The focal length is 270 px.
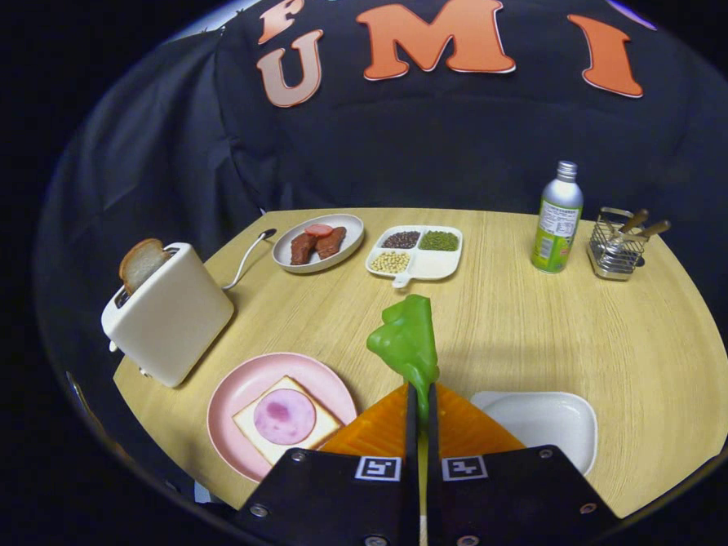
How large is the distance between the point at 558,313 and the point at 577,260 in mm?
154

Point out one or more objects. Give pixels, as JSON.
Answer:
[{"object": "leafy greens", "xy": [406, 341]}]

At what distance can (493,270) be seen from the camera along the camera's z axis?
0.391 metres

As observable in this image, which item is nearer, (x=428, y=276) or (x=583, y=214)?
(x=428, y=276)

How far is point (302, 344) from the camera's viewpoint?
1.191ft

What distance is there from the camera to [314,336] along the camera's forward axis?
37.0cm

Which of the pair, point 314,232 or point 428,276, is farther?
point 314,232

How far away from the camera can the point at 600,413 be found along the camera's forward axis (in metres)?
0.158

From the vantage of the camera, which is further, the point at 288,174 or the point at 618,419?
the point at 288,174

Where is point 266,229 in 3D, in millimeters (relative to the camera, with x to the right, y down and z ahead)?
(-297, -145, 760)

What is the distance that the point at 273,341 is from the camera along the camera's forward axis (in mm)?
380

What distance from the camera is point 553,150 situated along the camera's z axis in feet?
1.424

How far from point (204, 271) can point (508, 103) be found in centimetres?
70.1

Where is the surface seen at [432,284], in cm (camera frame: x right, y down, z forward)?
(10.5, 2.0, 40.0)

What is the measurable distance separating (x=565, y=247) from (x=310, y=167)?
858mm

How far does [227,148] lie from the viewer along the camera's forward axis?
938 mm

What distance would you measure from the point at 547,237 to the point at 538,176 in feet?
1.021

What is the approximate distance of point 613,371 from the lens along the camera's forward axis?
188 millimetres
